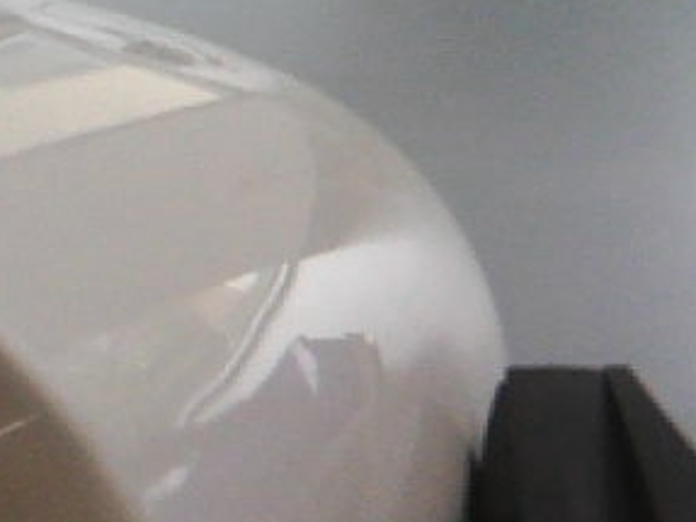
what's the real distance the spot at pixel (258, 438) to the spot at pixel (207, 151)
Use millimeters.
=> The distance from the spot at pixel (258, 438) to the spot at pixel (207, 151) is 33 mm.
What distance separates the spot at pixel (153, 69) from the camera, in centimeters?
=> The spot at pixel (153, 69) lies at roughly 12.4 cm from the camera.
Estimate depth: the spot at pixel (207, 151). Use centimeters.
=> Looking through the camera, the spot at pixel (207, 151) is about 11.5 cm away.
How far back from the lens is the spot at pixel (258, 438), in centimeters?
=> The range from the camera to the spot at pixel (258, 438) is 9.3 cm.
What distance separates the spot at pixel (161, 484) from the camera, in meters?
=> Along the camera's viewing axis, the spot at pixel (161, 484) is 0.086 m out.
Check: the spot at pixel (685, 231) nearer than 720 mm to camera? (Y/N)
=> N
